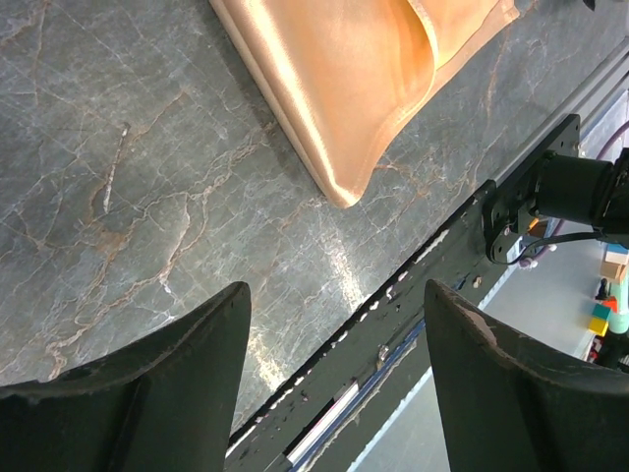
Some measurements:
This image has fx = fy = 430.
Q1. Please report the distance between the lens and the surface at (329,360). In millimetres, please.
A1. About 284 millimetres.

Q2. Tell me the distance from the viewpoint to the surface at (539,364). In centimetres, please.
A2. About 7.5 centimetres from the camera.

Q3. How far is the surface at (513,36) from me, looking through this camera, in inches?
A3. Its depth is about 13.2 inches.

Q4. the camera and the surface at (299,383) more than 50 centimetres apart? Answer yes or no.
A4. no

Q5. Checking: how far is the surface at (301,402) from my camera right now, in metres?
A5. I'd say 0.276 metres.

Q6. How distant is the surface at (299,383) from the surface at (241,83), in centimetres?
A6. The distance is about 18.0 centimetres.

